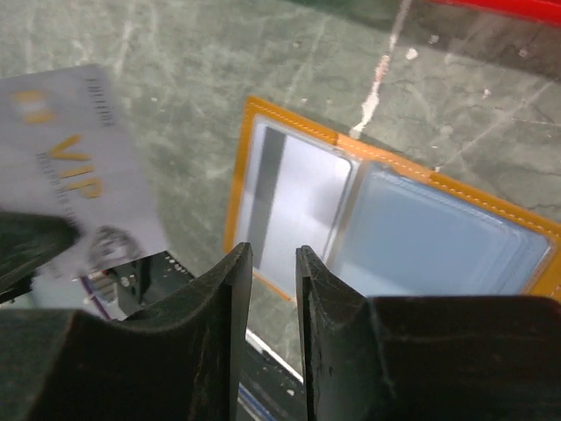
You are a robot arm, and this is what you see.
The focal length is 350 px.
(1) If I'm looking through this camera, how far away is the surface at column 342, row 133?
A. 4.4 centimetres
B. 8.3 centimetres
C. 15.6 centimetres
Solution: C
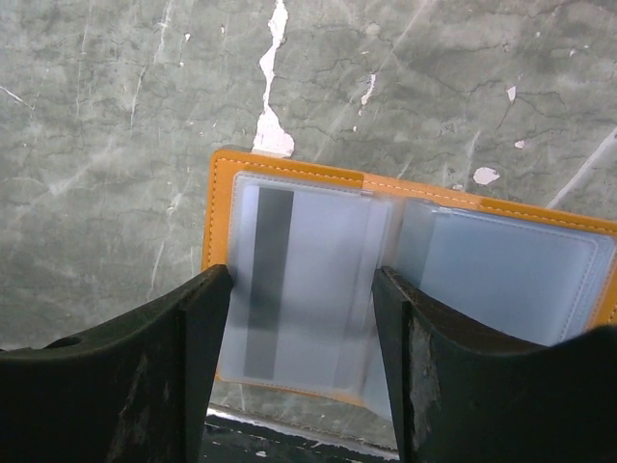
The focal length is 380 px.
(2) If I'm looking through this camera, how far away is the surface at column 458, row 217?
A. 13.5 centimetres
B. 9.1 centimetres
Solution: A
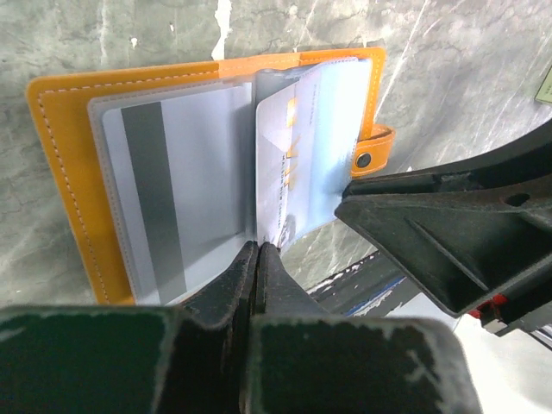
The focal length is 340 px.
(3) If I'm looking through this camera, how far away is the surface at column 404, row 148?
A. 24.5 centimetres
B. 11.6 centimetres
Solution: A
